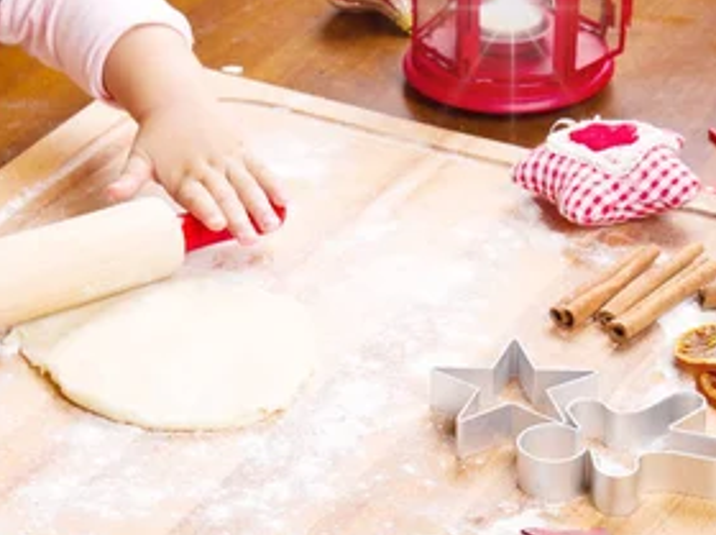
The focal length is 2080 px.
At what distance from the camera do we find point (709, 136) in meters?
1.41

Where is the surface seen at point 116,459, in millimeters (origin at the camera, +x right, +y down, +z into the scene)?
(-125, 100, 1080)

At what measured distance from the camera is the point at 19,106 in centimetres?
146

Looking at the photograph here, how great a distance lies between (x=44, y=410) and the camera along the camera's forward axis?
112 centimetres

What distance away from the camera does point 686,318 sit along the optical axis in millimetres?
1197

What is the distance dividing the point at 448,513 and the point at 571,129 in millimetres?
364

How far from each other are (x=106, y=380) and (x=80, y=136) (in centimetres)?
30

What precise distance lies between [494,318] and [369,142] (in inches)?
8.8

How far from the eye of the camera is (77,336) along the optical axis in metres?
1.17

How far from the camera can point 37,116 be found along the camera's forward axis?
1451 millimetres

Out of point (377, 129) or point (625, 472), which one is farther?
point (377, 129)

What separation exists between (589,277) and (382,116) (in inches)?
9.4

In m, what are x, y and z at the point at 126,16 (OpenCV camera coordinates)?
(-0.16, -0.17, 1.41)

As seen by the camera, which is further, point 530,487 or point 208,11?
point 208,11

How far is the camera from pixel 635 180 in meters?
1.28

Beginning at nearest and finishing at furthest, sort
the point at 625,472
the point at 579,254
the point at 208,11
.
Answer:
the point at 625,472
the point at 579,254
the point at 208,11

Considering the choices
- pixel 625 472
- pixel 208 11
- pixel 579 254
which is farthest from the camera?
pixel 208 11

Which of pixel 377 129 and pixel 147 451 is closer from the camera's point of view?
pixel 147 451

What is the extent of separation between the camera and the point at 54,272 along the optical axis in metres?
1.19

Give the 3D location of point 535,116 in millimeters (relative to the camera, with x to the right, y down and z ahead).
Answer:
(122, -104, 1445)

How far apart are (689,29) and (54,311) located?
0.58 m

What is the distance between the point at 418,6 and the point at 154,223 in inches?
14.8

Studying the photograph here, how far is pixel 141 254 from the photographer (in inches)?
47.9
